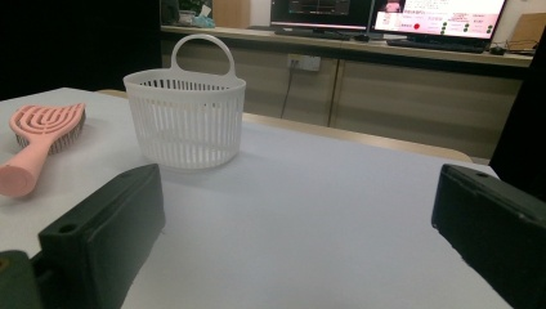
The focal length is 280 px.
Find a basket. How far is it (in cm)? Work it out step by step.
Pixel: (187, 122)
Edges: (133, 117), (243, 91)
Size in pixels = √((243 - 133)² + (117 - 91)²) = 113 px
Real size ≈ 12.7 cm
Distance = focal length × real size / size in pixels = 280 × 12.7 / 113 = 31.5 cm
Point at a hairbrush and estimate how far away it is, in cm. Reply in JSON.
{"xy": [40, 137], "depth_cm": 32.2}
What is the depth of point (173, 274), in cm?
19.6
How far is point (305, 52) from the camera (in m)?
1.383
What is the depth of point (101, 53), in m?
1.156
